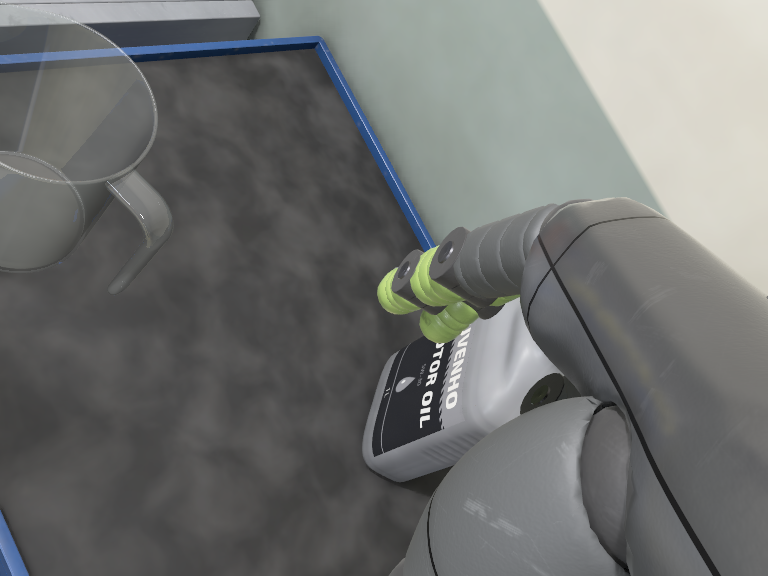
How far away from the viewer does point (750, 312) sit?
0.097 m

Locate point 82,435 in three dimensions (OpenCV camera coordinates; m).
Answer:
(-0.205, 0.100, 0.488)

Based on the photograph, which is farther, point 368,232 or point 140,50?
point 368,232

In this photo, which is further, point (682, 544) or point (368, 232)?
point (368, 232)

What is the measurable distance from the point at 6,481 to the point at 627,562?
460 mm

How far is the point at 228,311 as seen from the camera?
0.588 meters

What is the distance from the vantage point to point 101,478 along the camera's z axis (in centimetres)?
48.4

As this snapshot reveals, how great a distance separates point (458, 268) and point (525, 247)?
29mm

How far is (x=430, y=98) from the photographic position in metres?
0.695

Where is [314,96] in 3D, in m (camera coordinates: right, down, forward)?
(-0.072, -0.199, 0.743)

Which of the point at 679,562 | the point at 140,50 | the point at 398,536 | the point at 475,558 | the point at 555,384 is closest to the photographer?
the point at 679,562

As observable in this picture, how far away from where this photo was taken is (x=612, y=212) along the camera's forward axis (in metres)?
0.129

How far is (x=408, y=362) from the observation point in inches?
23.82

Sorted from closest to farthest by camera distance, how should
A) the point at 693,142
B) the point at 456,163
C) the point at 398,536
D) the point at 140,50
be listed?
the point at 693,142
the point at 398,536
the point at 140,50
the point at 456,163

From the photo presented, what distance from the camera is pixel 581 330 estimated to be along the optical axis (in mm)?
111

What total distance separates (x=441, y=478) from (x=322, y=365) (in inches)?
5.85

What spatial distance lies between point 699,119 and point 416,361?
0.283m

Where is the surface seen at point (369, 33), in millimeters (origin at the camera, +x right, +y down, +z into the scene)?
(-15, -258, 727)

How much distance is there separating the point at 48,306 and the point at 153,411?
10.5 cm

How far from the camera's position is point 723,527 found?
7.4 cm

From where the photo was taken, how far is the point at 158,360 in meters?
0.538

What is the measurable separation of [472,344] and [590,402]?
1.404 ft
